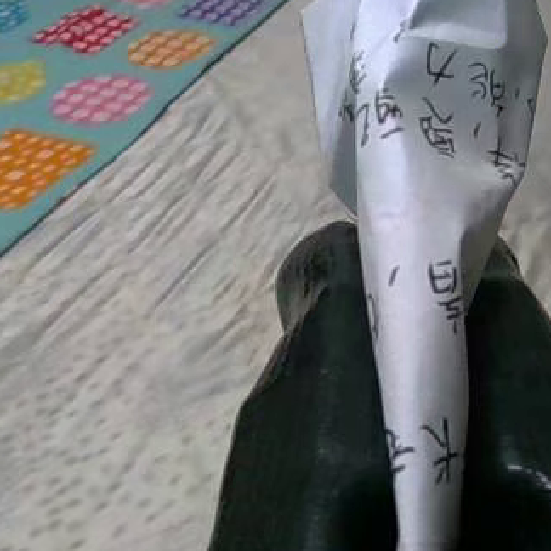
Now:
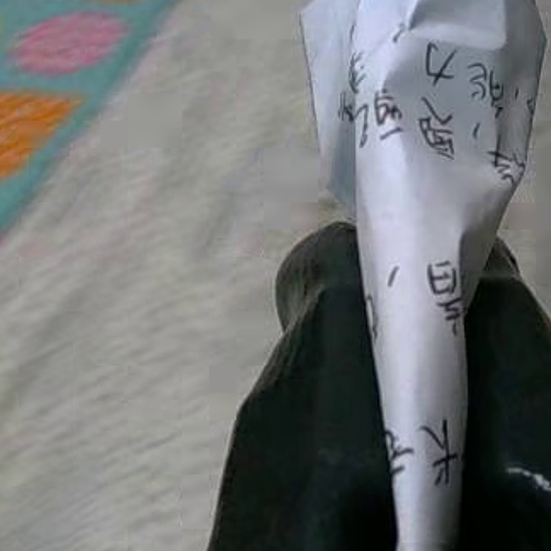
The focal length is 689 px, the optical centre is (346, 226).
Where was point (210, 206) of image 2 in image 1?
[183, 257]
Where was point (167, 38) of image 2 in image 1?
[187, 105]
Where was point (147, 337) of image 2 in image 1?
[96, 364]
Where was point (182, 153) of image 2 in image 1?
[172, 207]
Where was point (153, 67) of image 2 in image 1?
[168, 128]
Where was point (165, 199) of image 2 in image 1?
[146, 246]
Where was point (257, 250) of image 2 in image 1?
[215, 301]
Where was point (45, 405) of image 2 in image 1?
out of view
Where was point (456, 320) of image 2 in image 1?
on the gripper
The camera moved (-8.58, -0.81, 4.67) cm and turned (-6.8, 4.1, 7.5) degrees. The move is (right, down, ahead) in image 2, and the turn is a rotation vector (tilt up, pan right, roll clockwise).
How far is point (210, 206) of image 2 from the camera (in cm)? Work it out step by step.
In image 1: (183, 257)
Lens distortion: small
With the camera's turn undone = (183, 257) rotated by (6.8, -4.1, -7.5) degrees = (130, 200)
Shift in x = 130 - 210 = -80 px
Pixels from centre = 130 - 346 = -216 px
Depth = (focal length * move right - pixels from centre * move ahead) / shift = (689 * (-8.58) - (-216) * 4.67) / (-80) = (-5911.62 - (-1008.72)) / (-80) = -4902.9 / (-80) = 61.3 cm
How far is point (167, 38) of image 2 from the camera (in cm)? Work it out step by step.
In image 1: (187, 105)
Lens distortion: small
With the camera's turn undone = (187, 105) rotated by (6.8, -4.1, -7.5) degrees = (108, 42)
Shift in x = 108 - 167 = -59 px
Pixels from centre = 108 - 346 = -238 px
Depth = (focal length * move right - pixels from centre * move ahead) / shift = (689 * (-8.58) - (-238) * 4.67) / (-59) = (-5911.62 - (-1111.46)) / (-59) = -4800.16 / (-59) = 81.4 cm
